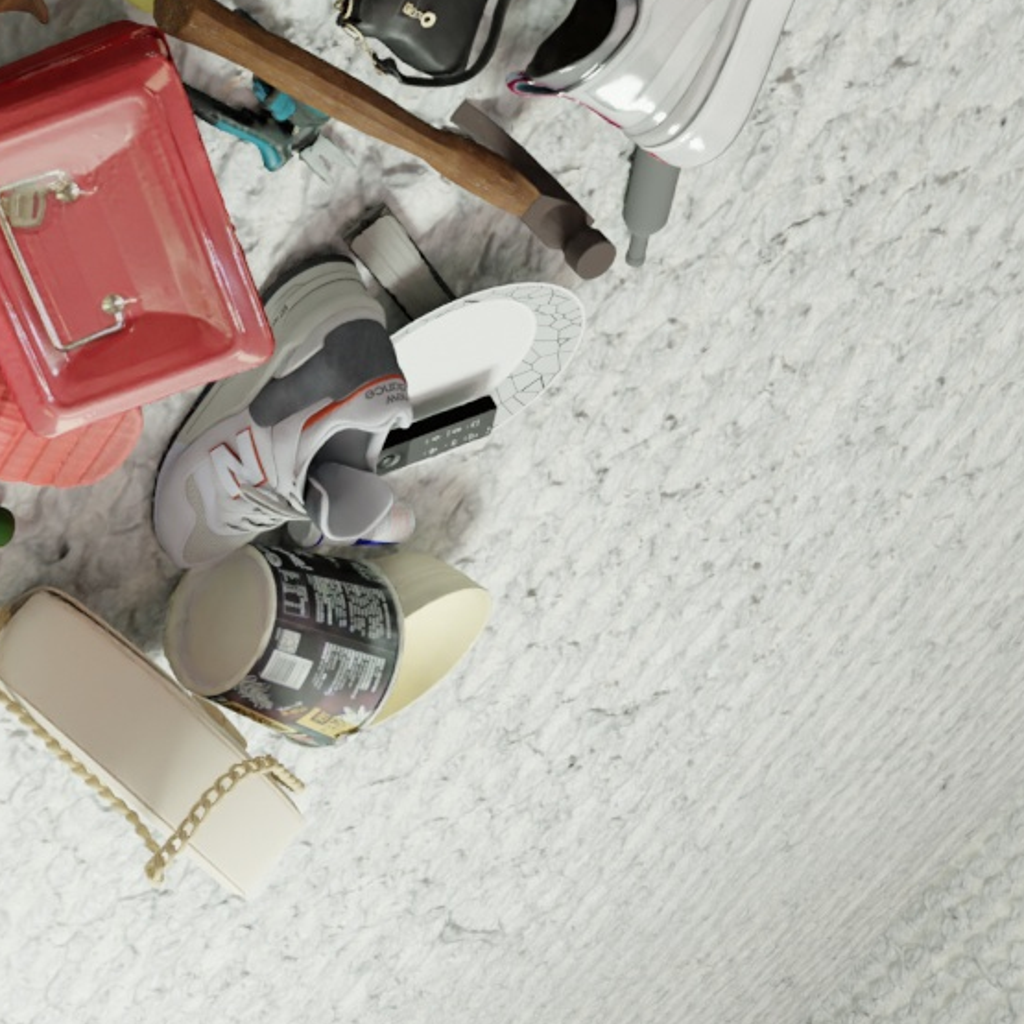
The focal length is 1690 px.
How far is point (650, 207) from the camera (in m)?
1.059
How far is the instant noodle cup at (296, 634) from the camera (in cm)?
112.7
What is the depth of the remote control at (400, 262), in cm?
102.1
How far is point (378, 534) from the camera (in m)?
1.144
